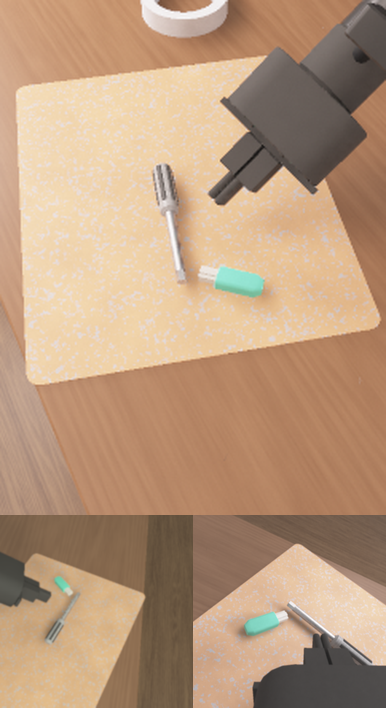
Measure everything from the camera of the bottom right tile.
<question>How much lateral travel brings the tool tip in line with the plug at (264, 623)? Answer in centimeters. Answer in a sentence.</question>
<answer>With respect to the gripper tips, the lateral displacement of the plug at (264, 623) is 6.0cm left.</answer>
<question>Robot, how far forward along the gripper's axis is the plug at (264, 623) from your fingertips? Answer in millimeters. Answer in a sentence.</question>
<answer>For the fingertips to be even with the plug at (264, 623), the arm must advance 28mm.</answer>
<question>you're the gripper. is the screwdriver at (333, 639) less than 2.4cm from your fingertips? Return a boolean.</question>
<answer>False</answer>
